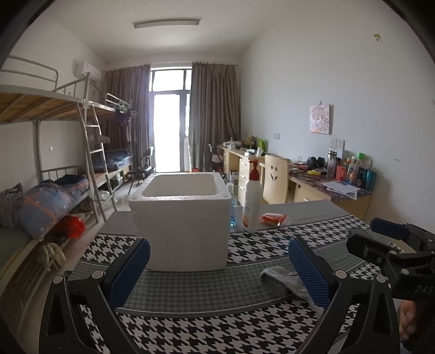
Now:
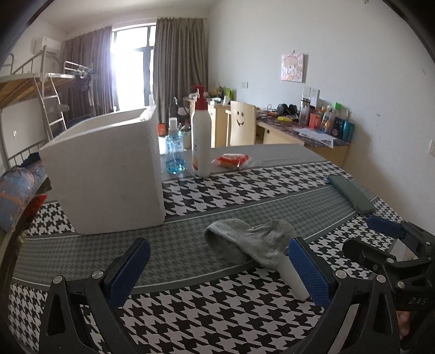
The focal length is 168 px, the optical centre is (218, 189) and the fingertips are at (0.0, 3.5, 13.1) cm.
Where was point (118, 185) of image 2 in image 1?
[199, 239]
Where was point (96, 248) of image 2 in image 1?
[167, 282]
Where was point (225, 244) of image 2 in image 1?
[274, 283]
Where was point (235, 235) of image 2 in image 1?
[281, 277]
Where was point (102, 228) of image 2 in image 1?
[174, 268]
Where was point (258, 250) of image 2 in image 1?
[296, 287]
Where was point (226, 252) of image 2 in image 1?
[273, 289]
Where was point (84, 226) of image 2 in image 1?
[157, 264]
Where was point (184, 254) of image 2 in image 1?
[243, 290]
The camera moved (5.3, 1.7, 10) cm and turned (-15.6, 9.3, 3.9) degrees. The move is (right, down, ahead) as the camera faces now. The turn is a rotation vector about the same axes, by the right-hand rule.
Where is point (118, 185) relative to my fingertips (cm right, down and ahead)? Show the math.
In image 1: (199, 239)
Lens distortion: too large to triangulate
Depth ~ 18.8 cm
Right of the camera ~ -12.9 cm
Down from the camera ~ -0.5 cm
From the fingertips = (right, down, depth) - fingertips = (-12.9, -0.5, 18.8) - (0.0, 3.5, 13.1) = (-12.9, -4.0, 5.7) cm
If I closed now, would that point be between the fingertips? no
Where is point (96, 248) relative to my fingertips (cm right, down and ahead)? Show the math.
In image 1: (167, 282)
Lens distortion: too large to triangulate
Depth ~ 19.6 cm
Right of the camera ~ -18.8 cm
Down from the camera ~ 9.0 cm
From the fingertips = (right, down, depth) - fingertips = (-18.8, 9.0, 19.6) - (0.0, 3.5, 13.1) = (-18.8, 5.5, 6.5) cm
If I closed now, would that point be between the fingertips? no
